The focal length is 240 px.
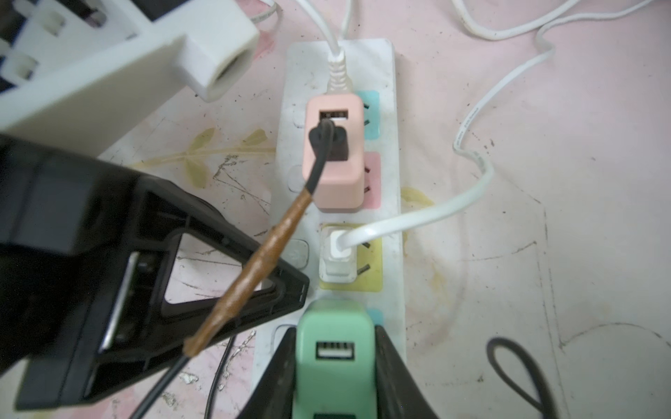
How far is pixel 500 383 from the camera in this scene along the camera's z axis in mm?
132

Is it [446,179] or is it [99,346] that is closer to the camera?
[99,346]

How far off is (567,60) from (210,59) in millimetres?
255

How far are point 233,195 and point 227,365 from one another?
0.342 feet

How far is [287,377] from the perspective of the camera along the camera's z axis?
7.0 cm

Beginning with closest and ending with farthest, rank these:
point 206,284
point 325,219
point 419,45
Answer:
point 325,219, point 206,284, point 419,45

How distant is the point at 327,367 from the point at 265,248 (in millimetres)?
42

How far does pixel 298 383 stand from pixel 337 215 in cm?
7.8

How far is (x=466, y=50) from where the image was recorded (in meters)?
0.193

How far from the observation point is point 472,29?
194 mm

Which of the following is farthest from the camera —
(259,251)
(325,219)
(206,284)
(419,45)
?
(419,45)

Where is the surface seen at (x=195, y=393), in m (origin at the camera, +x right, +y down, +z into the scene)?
(-0.083, 0.105, 0.142)

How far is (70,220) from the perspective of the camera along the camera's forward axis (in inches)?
2.42

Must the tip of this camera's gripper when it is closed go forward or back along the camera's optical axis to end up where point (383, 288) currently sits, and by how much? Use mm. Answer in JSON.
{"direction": "forward", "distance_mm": 29}

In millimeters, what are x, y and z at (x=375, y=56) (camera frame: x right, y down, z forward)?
(30, -97, 162)

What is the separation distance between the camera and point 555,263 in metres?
0.147

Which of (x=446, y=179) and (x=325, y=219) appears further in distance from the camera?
(x=446, y=179)

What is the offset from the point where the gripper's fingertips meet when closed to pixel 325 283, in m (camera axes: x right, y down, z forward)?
(-0.004, -0.013, 0.031)

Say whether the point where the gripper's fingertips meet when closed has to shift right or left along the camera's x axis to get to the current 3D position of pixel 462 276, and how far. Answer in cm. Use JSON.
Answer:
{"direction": "right", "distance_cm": 8.2}

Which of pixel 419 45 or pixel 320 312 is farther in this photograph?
pixel 419 45

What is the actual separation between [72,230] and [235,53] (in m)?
0.082

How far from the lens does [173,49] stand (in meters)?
0.090

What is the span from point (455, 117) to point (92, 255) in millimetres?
212

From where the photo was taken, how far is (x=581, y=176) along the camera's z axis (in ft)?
0.524

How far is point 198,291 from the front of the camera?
158 mm

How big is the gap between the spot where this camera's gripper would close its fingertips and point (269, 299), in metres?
0.033

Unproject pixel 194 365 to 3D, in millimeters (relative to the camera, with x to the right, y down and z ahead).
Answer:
(-86, 92, 146)
